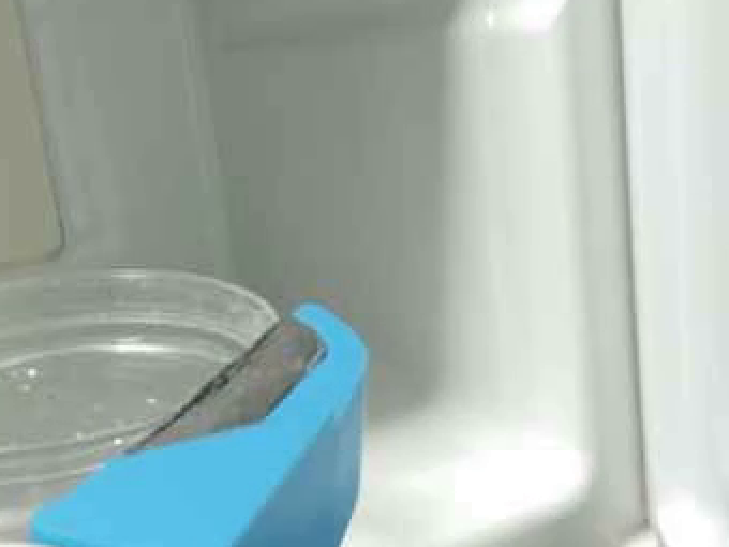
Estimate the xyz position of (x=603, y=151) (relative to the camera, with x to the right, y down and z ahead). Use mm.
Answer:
(61, -31, 251)

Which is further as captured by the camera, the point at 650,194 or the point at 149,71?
the point at 149,71

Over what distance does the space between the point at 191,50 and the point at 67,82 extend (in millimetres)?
61

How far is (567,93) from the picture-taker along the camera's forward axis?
0.247m

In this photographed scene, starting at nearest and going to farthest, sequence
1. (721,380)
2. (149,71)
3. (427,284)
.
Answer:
1. (721,380)
2. (427,284)
3. (149,71)

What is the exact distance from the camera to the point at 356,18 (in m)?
0.335

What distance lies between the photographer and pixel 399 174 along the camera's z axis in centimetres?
33.1

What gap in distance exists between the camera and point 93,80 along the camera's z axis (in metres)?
0.442

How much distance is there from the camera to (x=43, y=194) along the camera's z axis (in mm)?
442

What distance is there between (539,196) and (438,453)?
0.089 m

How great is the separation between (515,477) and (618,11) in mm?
131

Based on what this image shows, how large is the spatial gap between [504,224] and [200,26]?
0.775ft

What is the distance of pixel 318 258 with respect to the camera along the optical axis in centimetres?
40.7

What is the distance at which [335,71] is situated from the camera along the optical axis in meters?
0.358

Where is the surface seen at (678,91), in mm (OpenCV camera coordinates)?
(70, -41, 218)

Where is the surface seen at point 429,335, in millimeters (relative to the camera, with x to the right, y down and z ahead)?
(22, 21, 335)

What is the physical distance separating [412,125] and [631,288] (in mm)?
94

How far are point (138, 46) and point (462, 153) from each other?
217mm

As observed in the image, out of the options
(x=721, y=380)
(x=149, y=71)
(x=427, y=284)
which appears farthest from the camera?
(x=149, y=71)

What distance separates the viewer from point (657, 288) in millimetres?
246

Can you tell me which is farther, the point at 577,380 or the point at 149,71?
the point at 149,71

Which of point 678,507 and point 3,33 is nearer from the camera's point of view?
point 678,507

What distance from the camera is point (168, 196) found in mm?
469
